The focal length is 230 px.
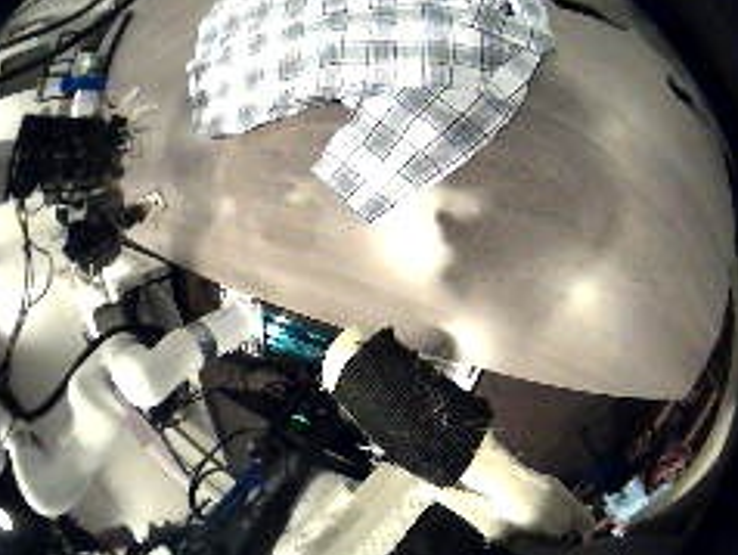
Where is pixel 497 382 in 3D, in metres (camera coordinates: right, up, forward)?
(0.700, -0.532, 1.102)

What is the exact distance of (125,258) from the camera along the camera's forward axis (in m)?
1.26

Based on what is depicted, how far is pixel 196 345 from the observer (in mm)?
350

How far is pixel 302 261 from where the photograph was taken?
12.99 inches

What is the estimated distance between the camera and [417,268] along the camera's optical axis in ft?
0.94

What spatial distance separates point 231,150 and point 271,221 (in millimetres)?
144

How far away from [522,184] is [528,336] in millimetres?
179

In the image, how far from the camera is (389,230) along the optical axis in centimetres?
28.4

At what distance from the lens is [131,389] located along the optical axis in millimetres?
221

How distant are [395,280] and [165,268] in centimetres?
192.0

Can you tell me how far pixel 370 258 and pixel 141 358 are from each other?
0.40 m

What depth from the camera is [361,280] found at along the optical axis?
312 mm

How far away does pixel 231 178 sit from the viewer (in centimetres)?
32.4

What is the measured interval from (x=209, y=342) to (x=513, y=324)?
0.51 meters

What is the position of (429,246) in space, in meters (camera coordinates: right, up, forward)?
(0.071, 0.037, 0.276)

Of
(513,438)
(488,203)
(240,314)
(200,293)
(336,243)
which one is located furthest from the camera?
(200,293)

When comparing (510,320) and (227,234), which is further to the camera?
(227,234)

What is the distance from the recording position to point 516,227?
24.2cm

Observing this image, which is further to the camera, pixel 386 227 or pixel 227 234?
pixel 227 234

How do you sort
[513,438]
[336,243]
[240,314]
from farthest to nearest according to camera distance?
1. [513,438]
2. [240,314]
3. [336,243]

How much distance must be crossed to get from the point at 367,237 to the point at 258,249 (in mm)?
180

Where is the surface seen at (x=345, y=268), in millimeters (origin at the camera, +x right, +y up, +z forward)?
(-31, 13, 313)

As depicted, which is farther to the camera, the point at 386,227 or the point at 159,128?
the point at 159,128
